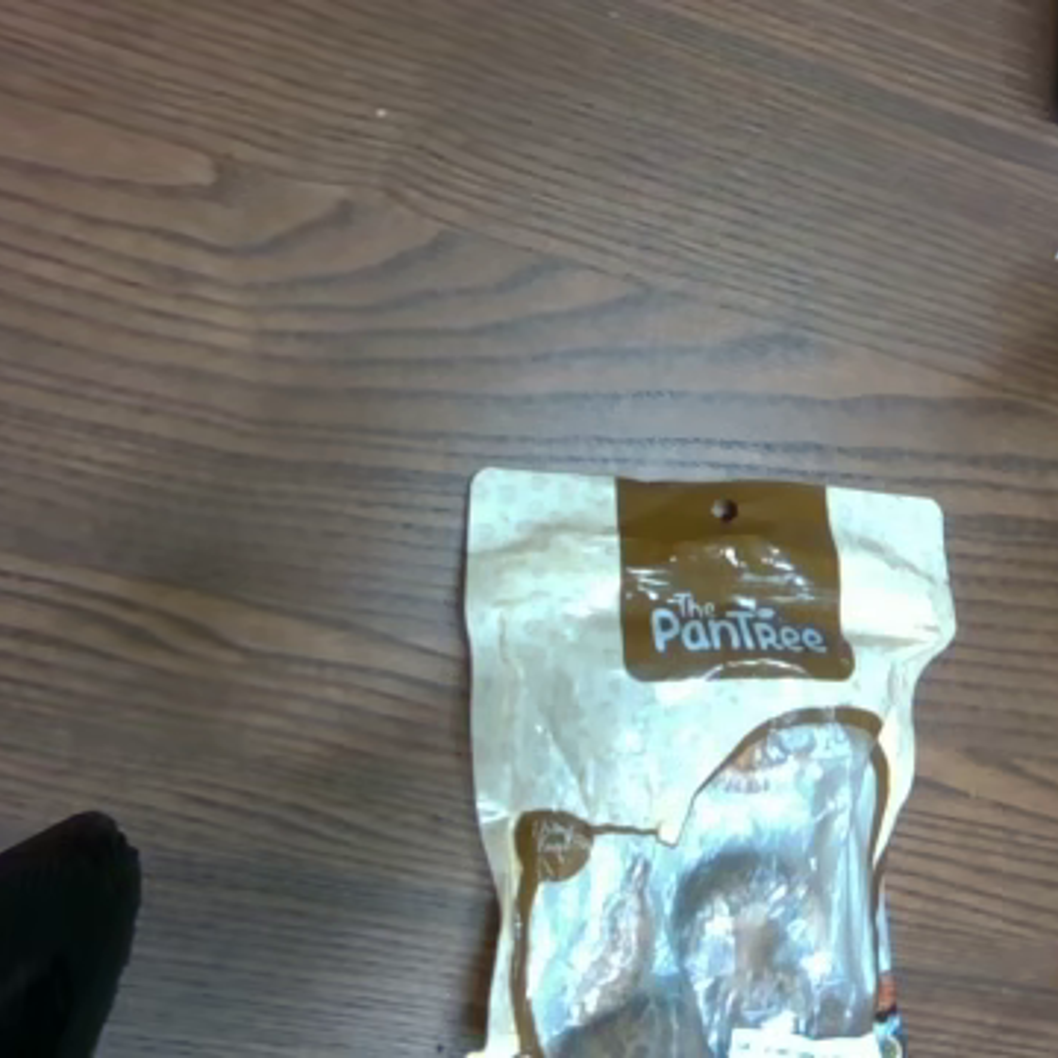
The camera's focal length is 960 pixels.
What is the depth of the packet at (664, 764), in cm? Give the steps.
True size: about 14.1 cm
Edge pixels: (474, 764), (912, 764)
Size in the image = 912 - 474 = 438 px
Distance from the camera = focal length * true size / size in the image = 960 * 14.1 / 438 = 30.9 cm
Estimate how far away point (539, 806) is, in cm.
27.7
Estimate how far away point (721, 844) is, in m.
0.274
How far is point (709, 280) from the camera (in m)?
0.306
